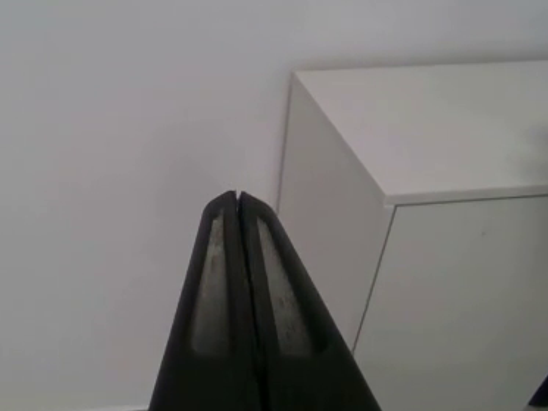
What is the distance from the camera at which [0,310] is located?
2.022 feet

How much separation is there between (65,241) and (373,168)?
408 mm

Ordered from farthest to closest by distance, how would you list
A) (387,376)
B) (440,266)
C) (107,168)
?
(107,168), (387,376), (440,266)

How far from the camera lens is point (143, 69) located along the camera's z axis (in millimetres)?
489

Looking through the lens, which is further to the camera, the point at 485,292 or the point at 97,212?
the point at 97,212

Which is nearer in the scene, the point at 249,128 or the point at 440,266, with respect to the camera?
the point at 440,266

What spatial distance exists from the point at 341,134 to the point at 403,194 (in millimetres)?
92

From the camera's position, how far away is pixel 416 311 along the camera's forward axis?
1.302 ft

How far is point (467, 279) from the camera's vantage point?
1.277 feet

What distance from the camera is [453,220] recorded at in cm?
34.7

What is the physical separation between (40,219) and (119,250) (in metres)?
0.107

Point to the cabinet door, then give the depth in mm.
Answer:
(466, 326), 430 mm

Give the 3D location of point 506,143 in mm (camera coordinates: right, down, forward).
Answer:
(170, -46, 394)

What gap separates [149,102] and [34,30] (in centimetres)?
13.0

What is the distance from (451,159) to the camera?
365 millimetres

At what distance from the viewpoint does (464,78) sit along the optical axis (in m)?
0.518

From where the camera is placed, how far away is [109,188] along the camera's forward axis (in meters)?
0.554

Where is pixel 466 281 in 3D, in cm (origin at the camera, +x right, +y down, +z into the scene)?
(14.3, 5.8, 39.0)
